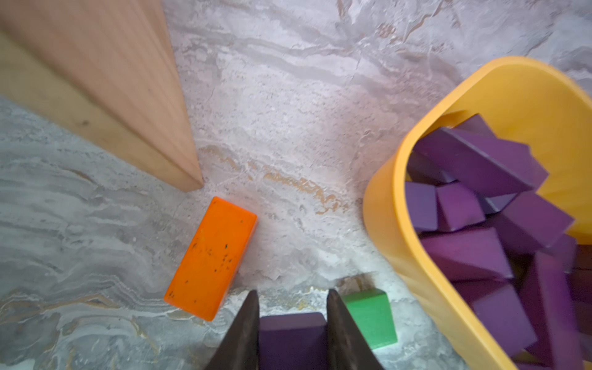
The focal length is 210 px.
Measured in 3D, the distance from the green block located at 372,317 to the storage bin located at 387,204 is 3.0 inches.
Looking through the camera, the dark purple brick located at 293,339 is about 3.1 inches away.
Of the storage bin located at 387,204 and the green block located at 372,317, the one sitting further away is the green block.
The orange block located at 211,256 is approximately 1.2 inches in width.
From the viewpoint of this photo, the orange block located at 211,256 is 4.7 inches away.
